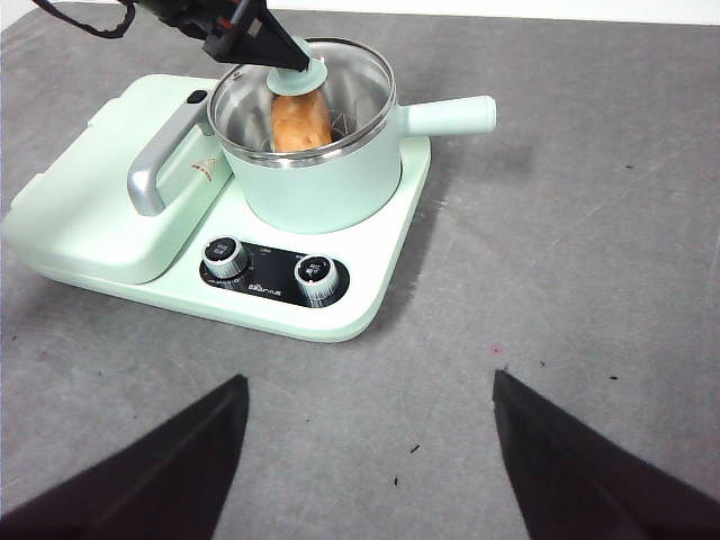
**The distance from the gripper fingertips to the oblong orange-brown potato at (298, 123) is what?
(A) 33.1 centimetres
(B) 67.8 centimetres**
A

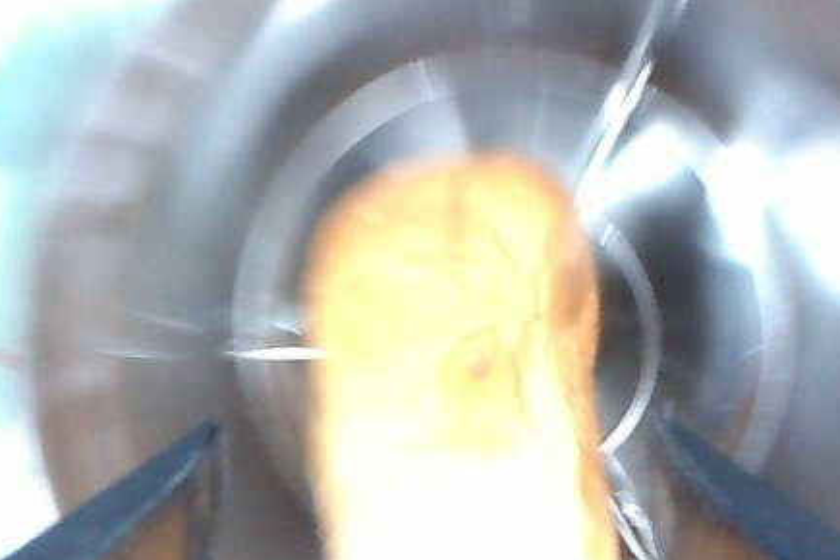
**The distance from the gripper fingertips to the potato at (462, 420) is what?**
1.0 centimetres.

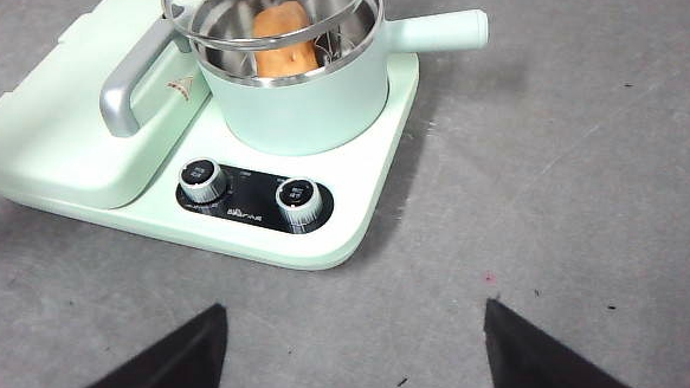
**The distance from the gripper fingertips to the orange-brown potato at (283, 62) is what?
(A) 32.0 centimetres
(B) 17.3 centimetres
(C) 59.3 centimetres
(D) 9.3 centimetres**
A

